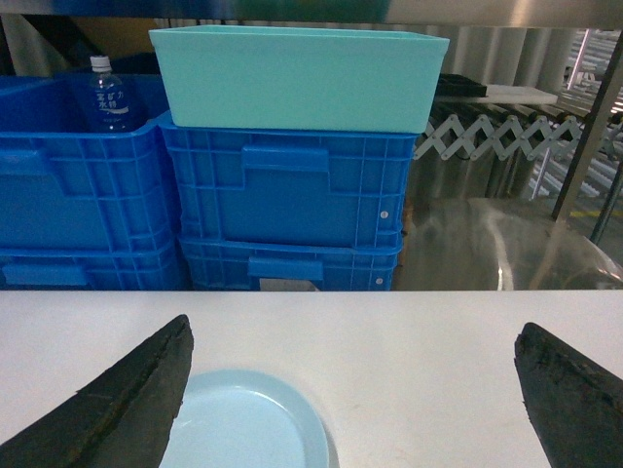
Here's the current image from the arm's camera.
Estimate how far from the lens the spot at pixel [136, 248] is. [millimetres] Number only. 505
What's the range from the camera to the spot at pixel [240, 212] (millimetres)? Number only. 517
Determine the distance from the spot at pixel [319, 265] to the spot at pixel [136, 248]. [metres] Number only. 0.241
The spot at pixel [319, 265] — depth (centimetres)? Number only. 53.8
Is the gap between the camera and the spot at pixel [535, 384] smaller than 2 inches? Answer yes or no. no
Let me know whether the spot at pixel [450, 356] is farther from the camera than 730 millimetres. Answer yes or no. no
